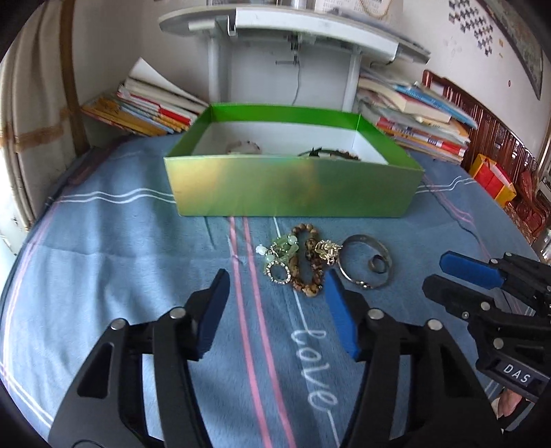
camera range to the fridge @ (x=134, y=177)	not in view
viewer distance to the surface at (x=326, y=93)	51.3 centimeters
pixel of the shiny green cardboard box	(x=293, y=186)
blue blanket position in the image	(x=121, y=241)
